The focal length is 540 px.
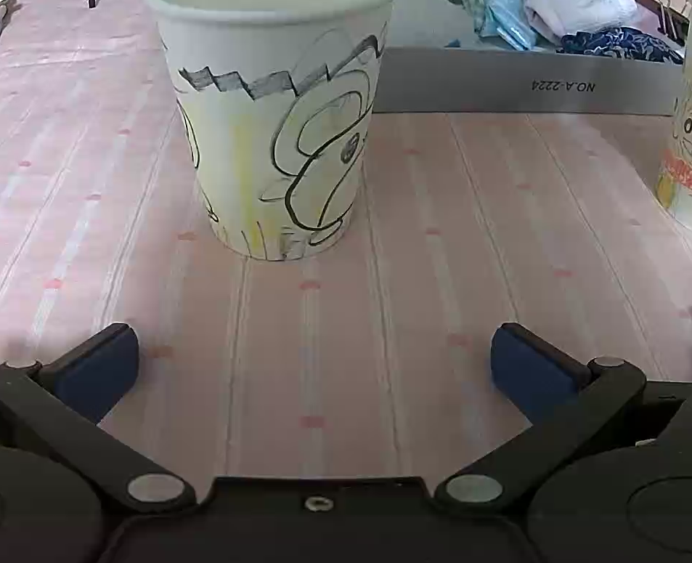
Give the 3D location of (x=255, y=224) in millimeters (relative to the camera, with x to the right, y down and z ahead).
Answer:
(-29, -18, 170)

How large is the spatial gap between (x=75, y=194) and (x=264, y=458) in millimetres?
137

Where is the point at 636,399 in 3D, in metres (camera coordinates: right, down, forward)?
(0.050, 0.022, 0.084)

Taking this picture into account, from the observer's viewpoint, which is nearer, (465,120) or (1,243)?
(1,243)

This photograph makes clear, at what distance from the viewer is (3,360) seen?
14.4 cm

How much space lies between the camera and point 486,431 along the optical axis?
14.1cm

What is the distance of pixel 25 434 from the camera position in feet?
0.238

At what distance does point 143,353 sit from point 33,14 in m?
0.378

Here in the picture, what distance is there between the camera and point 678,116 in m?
0.189

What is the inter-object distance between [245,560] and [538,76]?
0.248 metres

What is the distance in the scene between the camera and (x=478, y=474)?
0.219 feet

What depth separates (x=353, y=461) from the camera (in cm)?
13.5

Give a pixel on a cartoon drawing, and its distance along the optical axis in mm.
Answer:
(325, 160), 155 mm

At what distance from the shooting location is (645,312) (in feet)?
0.557

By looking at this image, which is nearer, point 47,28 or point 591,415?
point 591,415

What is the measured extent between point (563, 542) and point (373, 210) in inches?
6.29

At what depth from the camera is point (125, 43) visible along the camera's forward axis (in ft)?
0.994

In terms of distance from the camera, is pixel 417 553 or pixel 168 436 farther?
pixel 168 436

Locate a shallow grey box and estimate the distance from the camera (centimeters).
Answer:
(526,84), 24.1 centimeters
